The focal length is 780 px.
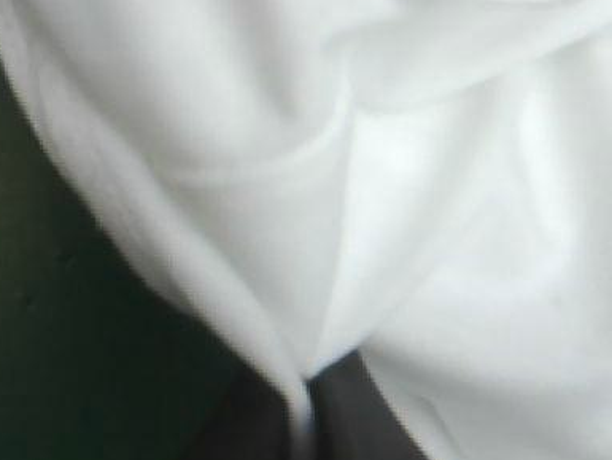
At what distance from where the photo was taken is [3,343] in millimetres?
172

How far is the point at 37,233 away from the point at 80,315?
0.02 m

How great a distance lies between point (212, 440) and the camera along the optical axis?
0.09m

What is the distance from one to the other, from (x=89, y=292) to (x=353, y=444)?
97 millimetres

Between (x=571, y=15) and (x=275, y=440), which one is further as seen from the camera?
(x=571, y=15)

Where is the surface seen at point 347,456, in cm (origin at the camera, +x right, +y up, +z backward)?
(0.4, -2.4, -8.5)

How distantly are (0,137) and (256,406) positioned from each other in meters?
0.09

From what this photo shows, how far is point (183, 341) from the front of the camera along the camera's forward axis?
0.17 meters

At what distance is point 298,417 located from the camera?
97 mm

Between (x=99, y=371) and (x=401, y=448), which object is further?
(x=99, y=371)

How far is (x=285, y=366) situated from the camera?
0.11 m

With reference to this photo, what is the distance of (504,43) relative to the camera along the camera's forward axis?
0.15 m

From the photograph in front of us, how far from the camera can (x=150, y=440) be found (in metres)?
0.18

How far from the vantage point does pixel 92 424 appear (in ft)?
0.59

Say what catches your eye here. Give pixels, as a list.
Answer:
- white T-shirt (514, 167)

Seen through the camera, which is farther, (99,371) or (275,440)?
(99,371)

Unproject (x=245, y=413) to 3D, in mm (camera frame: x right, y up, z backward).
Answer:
(-7, -22, -94)

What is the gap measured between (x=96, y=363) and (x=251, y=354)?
7.7 centimetres
